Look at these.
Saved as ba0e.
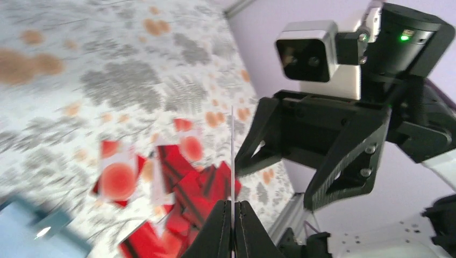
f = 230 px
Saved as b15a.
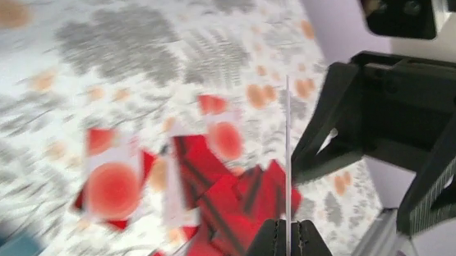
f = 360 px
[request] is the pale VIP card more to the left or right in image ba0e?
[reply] left
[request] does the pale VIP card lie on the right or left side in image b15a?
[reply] left
